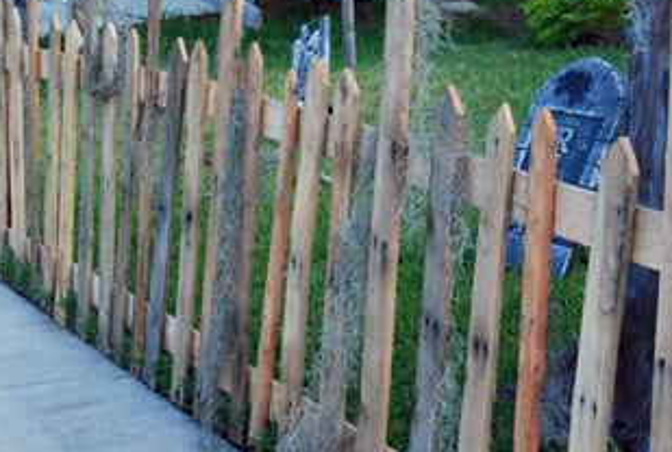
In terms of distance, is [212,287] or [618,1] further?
[618,1]

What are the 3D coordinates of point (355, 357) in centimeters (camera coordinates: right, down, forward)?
(6, 37, 487)

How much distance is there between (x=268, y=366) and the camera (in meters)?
5.18

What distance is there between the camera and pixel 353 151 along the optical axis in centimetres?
469

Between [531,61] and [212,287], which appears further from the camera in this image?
[531,61]

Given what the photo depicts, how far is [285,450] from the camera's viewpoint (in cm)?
489

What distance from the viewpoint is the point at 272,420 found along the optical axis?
5296 millimetres

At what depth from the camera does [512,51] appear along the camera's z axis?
46.4ft

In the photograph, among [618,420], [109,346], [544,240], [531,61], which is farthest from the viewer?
[531,61]

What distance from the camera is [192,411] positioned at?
18.6 ft

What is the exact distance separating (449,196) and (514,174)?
27 cm

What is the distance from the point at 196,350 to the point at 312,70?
1.26 metres

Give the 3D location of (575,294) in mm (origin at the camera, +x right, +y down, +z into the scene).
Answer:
(955, 274, 6872)

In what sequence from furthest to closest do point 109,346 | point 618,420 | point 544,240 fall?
point 109,346, point 618,420, point 544,240

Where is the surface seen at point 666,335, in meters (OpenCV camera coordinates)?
(0.67, 0.22, 3.48)

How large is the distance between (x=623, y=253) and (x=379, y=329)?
105 cm

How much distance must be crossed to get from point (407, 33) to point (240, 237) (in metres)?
1.14

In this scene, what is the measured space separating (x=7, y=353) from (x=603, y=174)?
3.40 m

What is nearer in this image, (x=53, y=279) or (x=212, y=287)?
(x=212, y=287)

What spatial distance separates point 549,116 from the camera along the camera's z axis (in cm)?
375

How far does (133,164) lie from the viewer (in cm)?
610

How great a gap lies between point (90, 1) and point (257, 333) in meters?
2.19

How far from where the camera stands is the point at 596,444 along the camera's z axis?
146 inches
